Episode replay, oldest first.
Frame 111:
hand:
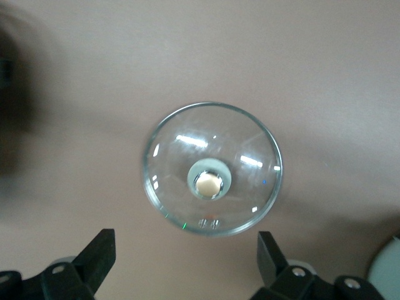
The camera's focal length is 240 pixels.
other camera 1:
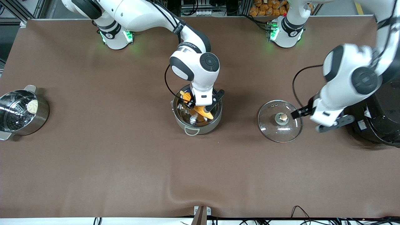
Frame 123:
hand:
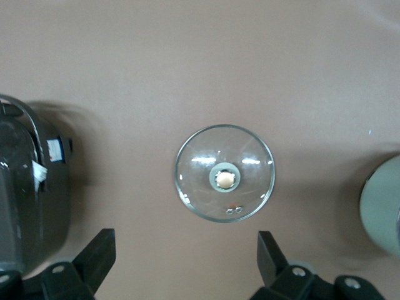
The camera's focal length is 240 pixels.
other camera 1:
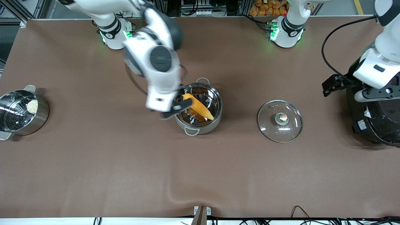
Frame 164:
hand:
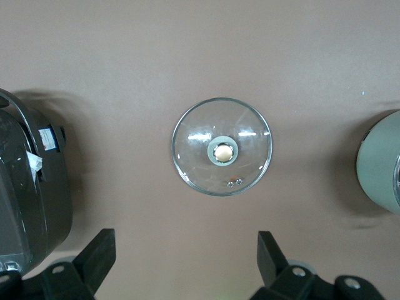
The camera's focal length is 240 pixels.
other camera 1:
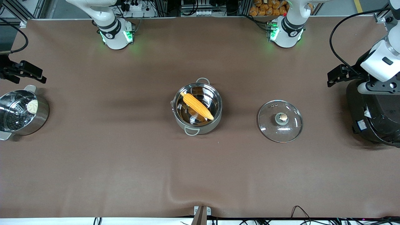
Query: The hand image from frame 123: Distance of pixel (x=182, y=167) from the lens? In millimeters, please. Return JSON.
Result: {"estimate_mm": 594}
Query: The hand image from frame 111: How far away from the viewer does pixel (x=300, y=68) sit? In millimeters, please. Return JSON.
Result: {"estimate_mm": 373}
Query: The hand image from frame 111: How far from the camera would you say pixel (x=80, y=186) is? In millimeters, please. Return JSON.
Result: {"estimate_mm": 457}
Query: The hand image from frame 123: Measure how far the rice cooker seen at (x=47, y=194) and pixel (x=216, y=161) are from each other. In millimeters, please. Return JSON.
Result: {"estimate_mm": 367}
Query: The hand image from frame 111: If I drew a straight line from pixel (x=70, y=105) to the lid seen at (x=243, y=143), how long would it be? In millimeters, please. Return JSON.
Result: {"estimate_mm": 310}
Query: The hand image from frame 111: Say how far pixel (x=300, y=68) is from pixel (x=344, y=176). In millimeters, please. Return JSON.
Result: {"estimate_mm": 196}
